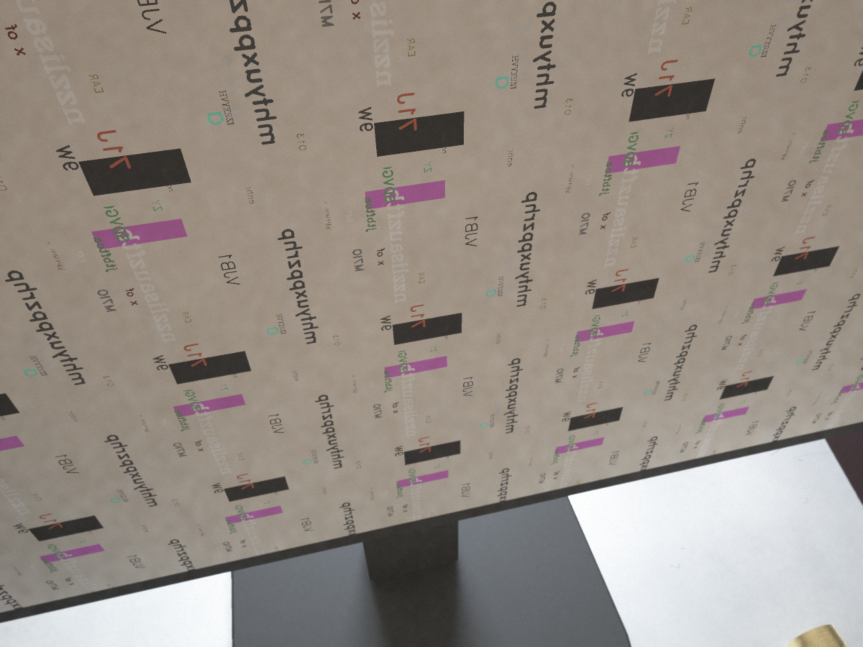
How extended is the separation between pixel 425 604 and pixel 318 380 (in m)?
0.199

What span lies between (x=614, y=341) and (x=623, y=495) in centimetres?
20.6

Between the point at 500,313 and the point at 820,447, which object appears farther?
the point at 820,447

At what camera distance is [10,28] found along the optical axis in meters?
0.153

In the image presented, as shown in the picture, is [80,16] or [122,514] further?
[122,514]

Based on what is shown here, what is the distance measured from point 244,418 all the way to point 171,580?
0.419 ft

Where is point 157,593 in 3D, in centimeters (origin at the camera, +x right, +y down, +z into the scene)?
(-16.8, 16.6, 40.7)

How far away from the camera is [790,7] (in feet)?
0.635

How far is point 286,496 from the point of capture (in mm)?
303

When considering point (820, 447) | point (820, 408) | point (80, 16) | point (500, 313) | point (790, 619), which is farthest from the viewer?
point (820, 447)

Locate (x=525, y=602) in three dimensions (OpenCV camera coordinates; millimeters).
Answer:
(55, 163, 387)

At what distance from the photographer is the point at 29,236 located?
0.188 metres

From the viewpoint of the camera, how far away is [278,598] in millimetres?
392

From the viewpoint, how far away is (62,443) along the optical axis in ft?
0.812

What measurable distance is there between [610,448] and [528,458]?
0.045 metres

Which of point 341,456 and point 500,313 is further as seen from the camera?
point 341,456

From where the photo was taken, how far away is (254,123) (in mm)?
181

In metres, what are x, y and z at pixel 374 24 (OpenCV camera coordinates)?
(-0.015, -0.077, 0.170)

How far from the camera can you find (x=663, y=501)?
444 millimetres

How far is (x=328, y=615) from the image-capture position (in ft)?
1.262

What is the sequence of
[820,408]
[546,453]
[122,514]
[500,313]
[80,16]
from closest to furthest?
[80,16], [500,313], [122,514], [546,453], [820,408]

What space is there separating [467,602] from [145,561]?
0.592 ft

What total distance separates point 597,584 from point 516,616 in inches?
2.12
